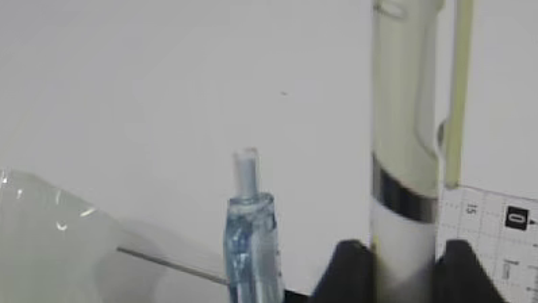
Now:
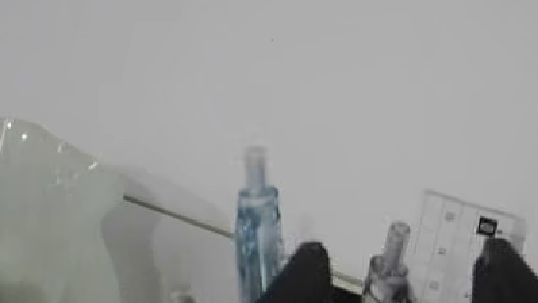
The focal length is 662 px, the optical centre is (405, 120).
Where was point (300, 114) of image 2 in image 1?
[313, 159]
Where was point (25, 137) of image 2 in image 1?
[20, 192]
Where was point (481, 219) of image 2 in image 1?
[510, 209]
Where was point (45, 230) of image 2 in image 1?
[39, 285]
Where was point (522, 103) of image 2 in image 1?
out of view
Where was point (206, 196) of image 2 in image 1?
[213, 247]
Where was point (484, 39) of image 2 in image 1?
[501, 78]
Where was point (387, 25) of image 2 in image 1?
hidden
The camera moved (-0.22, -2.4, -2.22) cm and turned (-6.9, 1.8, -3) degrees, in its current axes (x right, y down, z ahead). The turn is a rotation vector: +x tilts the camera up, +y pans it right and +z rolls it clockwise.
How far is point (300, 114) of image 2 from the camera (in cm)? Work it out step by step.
Same point in image 1: (313, 159)
Lens distortion: small
Without the rotation = (313, 159) rotated by (6.9, -1.8, 3) degrees = (292, 74)
Shift in y = 74 - 114 = -40 px
Pixels from centre = 74 - 120 = -46 px
Depth = (focal length * move down - pixels from centre * move ahead) / shift = (662 * (-2.4) - (-46) * (-2.22)) / (-40) = (-1588.8 - 102.12) / (-40) = -1690.92 / (-40) = 42.3 cm
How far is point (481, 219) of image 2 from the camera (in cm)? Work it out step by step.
Same point in image 1: (510, 209)
Lens distortion: small
Without the rotation = (510, 209) rotated by (6.9, -1.8, 3) degrees = (485, 133)
Shift in y = 133 - 219 = -86 px
Pixels from centre = 133 - 120 = 13 px
Depth = (focal length * move down - pixels from centre * move ahead) / shift = (662 * (-2.4) - 13 * (-2.22)) / (-86) = (-1588.8 - (-28.86)) / (-86) = -1559.94 / (-86) = 18.1 cm
